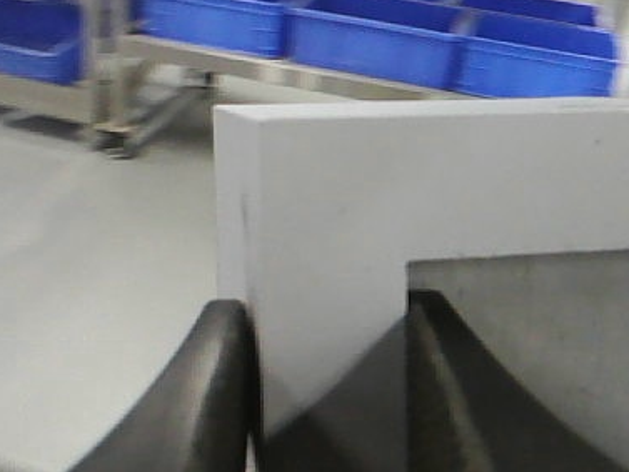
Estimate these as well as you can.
How far off is the spot at pixel (12, 224) from whoever took this picture?
=> 213 centimeters
What distance separates the spot at pixel (69, 117) from the camera?
=> 254 centimeters
Compared with the spot at pixel (201, 411), is the spot at pixel (461, 50) closer to the camera? (Y/N)
=> N
